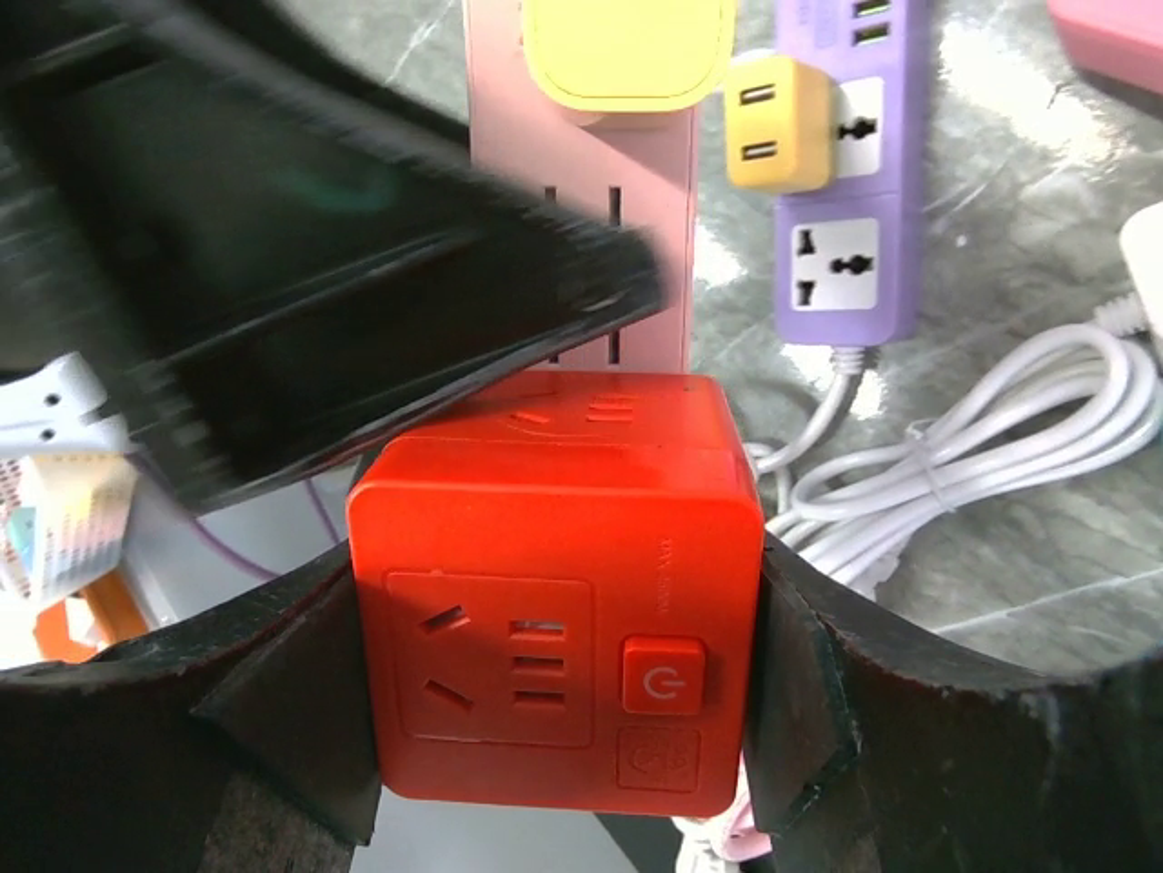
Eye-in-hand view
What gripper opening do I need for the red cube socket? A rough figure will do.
The red cube socket: about 6 centimetres.
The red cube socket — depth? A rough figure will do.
Estimated at 10 centimetres.
